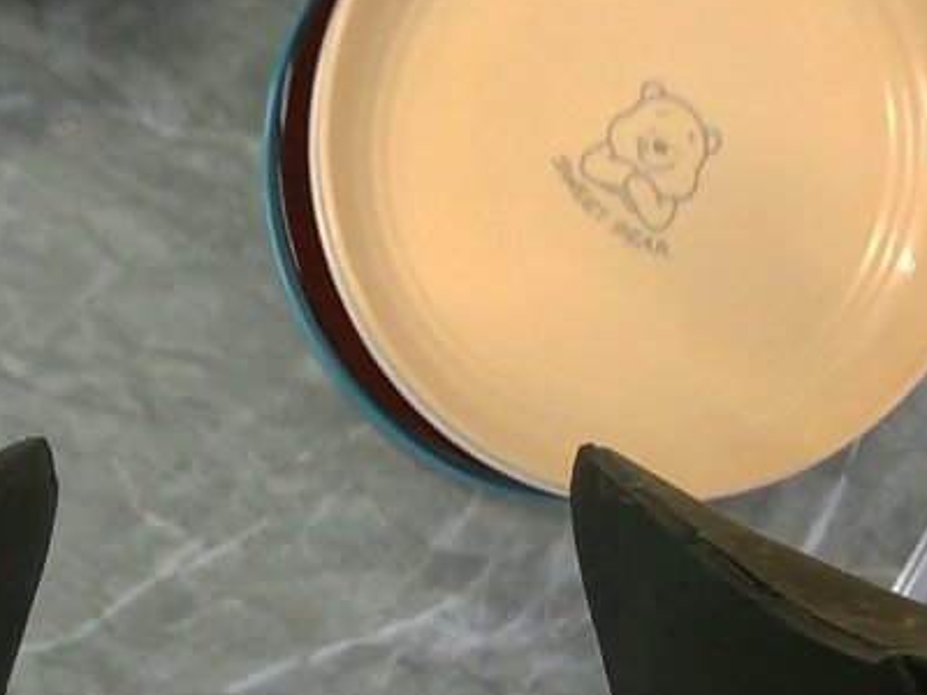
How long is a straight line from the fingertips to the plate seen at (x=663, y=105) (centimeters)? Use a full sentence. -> The plate seen at (x=663, y=105) lies roughly 19.2 cm from the fingertips.
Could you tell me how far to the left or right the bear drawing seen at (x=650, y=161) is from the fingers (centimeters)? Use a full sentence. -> The left-right offset of the bear drawing seen at (x=650, y=161) with respect to the end effector is 10.0 cm to the right.
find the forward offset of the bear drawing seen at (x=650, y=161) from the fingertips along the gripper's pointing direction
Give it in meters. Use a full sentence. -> The along-axis distance from the fingertips to the bear drawing seen at (x=650, y=161) works out to 0.144 m.
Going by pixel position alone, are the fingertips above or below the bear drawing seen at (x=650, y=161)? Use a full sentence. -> The fingertips appear below the bear drawing seen at (x=650, y=161) in the image.
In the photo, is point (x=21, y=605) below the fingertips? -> Yes.
